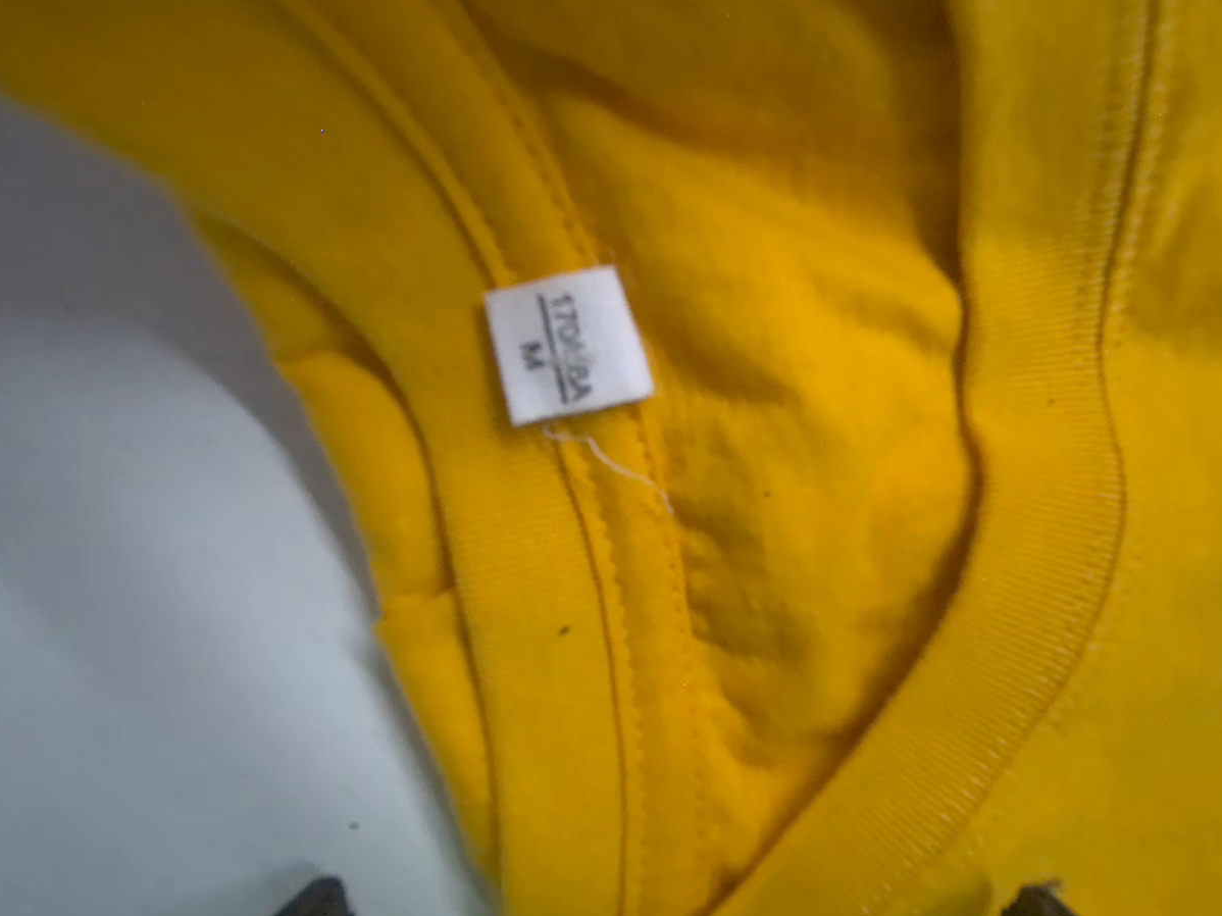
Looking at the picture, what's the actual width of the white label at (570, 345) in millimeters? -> 17 millimetres
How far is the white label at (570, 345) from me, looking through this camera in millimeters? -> 83 millimetres
